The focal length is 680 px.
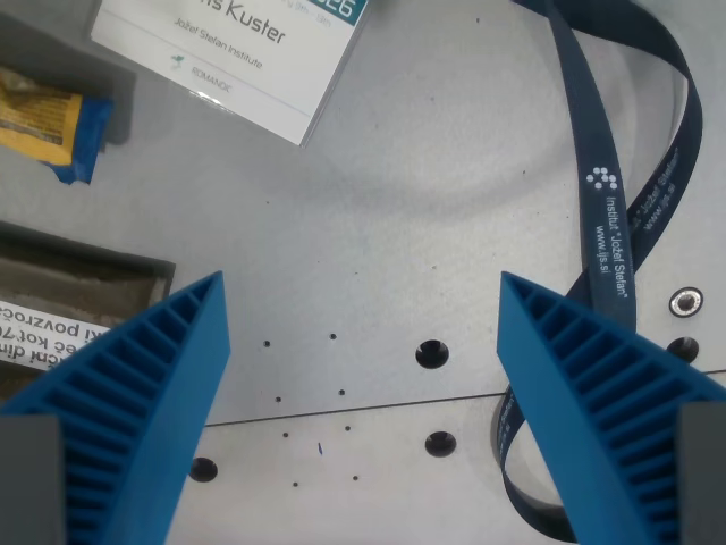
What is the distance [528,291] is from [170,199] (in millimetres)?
239

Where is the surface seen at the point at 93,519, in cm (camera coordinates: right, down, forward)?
(-3.5, 3.1, 9.0)

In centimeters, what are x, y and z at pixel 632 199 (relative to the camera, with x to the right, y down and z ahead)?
(13.0, -3.9, 33.9)

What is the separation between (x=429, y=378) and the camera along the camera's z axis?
37.9 centimetres

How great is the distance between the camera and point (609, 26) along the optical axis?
298 mm

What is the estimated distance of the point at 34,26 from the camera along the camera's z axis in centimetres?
30.1

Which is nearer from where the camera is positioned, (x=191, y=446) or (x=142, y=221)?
(x=191, y=446)

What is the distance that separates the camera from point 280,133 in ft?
1.05

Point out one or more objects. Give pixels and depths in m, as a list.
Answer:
- printed paper strip (51, 329): 0.358 m
- blue bag (51, 127): 0.290 m

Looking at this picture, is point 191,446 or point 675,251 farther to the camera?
point 675,251

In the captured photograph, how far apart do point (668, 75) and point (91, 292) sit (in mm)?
293

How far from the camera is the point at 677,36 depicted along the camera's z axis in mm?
305

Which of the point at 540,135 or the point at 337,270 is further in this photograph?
the point at 337,270

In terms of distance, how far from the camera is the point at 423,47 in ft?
1.00

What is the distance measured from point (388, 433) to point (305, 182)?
6.09 inches

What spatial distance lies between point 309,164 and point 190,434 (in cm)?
21.8

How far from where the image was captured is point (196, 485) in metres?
0.41

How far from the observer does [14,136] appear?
29.1cm
